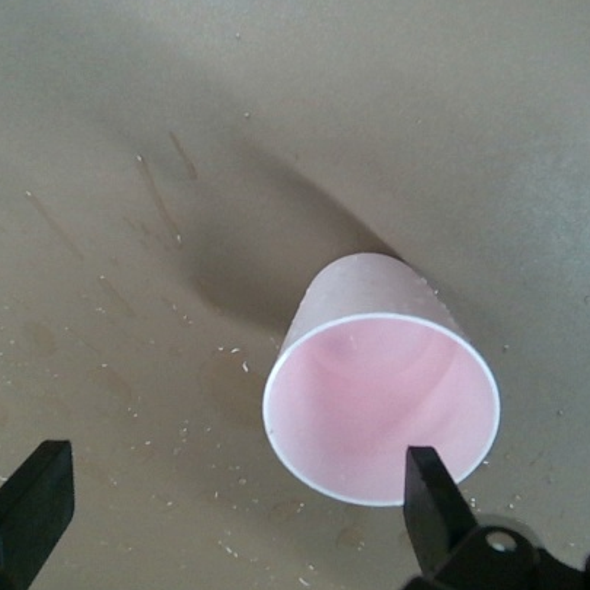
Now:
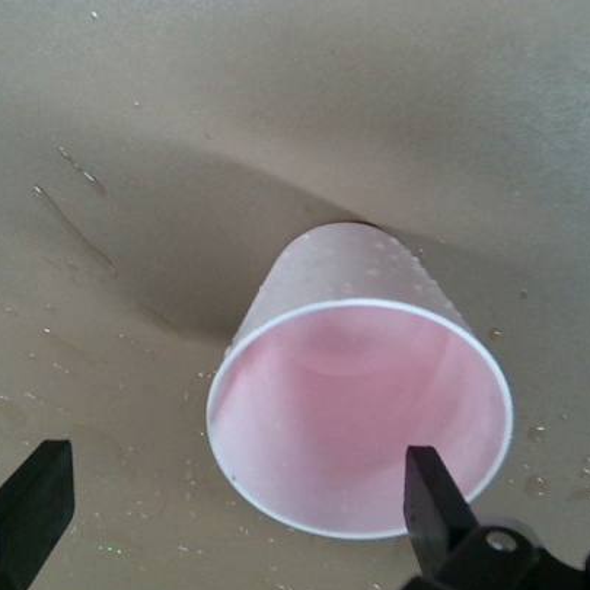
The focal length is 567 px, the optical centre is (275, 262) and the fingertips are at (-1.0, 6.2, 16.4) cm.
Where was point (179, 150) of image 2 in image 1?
[269, 161]
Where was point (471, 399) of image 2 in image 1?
[466, 414]
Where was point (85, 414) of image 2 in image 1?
[110, 358]
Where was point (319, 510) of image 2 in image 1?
[325, 475]
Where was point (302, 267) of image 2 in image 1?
[360, 282]
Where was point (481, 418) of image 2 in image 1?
[470, 430]
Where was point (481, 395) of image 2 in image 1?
[476, 412]
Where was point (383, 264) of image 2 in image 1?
[425, 296]
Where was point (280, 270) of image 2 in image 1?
[336, 280]
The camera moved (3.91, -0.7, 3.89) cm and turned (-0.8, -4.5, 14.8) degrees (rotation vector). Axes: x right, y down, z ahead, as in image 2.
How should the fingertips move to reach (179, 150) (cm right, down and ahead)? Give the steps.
Same point in image 1: (269, 161)
Lens distortion: small
With the camera's turn undone = (269, 161) rotated by (0.8, 4.5, -14.8) degrees = (286, 152)
Disparity in x = 286 - 179 = 107 px
Pixels from centre = 286 - 275 = 11 px
Depth = (focal length * move right - pixels from centre * move ahead) / disparity = (567 * 3.91 - 11 * 3.89) / 107 = (2216.97 - 42.79) / 107 = 2174.18 / 107 = 20.3 cm
Right of the camera = (x - centre x) * depth / focal length = (179 - 275) * 20.3 / 567 = -3.4 cm
Down from the camera = (y - centre y) * depth / focal length = (150 - 262) * 20.3 / 567 = -4.0 cm
Offset = (right, down, depth) - fingertips = (-3.4, -4.0, 20.3) - (-1.0, 6.2, 16.4) = (-2.4, -10.2, 3.9) cm
Is that point where the fingertips would close? no
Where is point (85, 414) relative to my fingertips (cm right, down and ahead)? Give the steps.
Same point in image 1: (110, 358)
Lens distortion: small
With the camera's turn undone = (110, 358) rotated by (0.8, 4.5, -14.8) degrees = (185, 381)
Disparity in x = 185 - 85 = 100 px
Pixels from centre = 185 - 275 = -90 px
Depth = (focal length * move right - pixels from centre * move ahead) / disparity = (567 * 3.91 - (-90) * 3.89) / 100 = (2216.97 - (-350.1)) / 100 = 2567.07 / 100 = 25.7 cm
Right of the camera = (x - centre x) * depth / focal length = (85 - 275) * 25.7 / 567 = -8.6 cm
Down from the camera = (y - centre y) * depth / focal length = (414 - 262) * 25.7 / 567 = 6.9 cm
Offset = (right, down, depth) - fingertips = (-8.6, 6.9, 25.7) - (-1.0, 6.2, 16.4) = (-7.6, 0.7, 9.3) cm
Is that point where the fingertips would close? no
